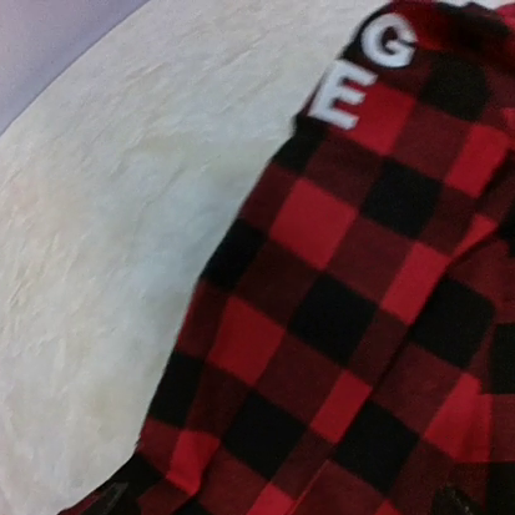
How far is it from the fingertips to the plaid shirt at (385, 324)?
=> 13.7 centimetres
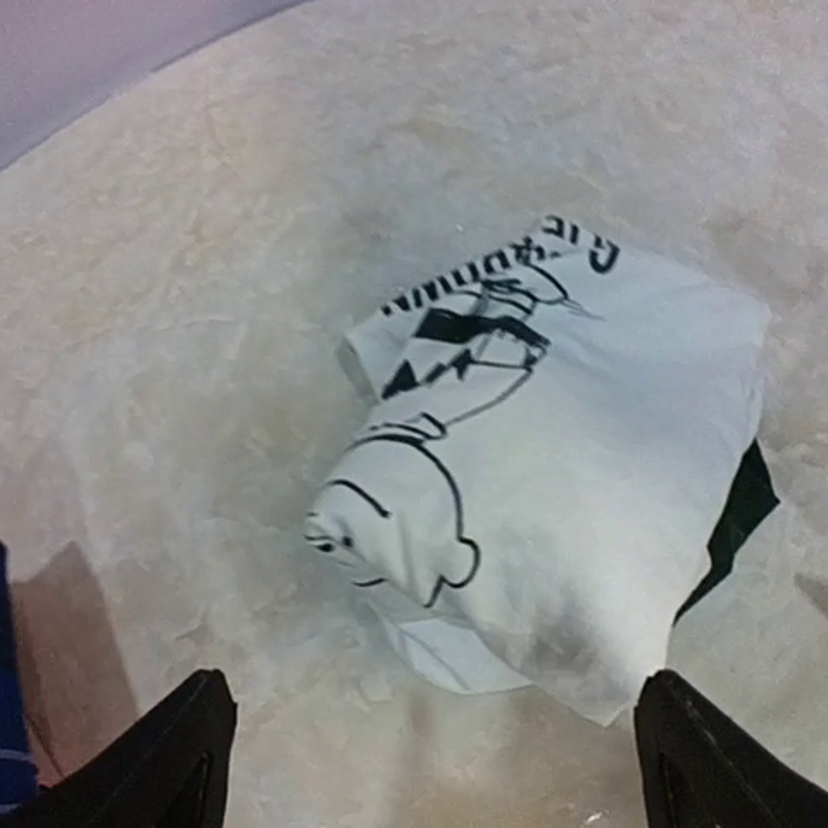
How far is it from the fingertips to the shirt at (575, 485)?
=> 10.7 centimetres
